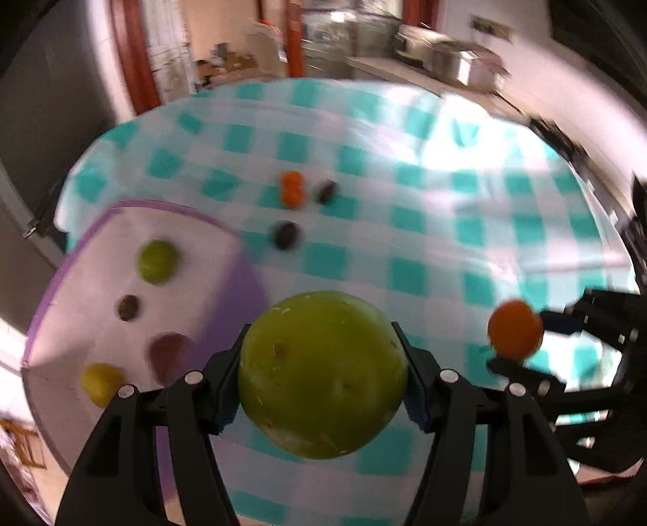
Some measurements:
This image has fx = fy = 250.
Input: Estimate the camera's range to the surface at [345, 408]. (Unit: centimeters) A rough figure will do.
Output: About 6 centimeters.
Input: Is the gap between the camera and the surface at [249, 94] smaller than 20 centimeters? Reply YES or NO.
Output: NO.
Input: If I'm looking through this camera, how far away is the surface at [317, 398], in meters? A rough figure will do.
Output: About 0.06 meters.
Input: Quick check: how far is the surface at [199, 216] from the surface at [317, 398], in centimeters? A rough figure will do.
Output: About 23 centimeters.
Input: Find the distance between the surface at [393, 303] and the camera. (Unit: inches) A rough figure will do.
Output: About 12 inches.
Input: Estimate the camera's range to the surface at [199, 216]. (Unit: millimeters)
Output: About 235 millimeters.
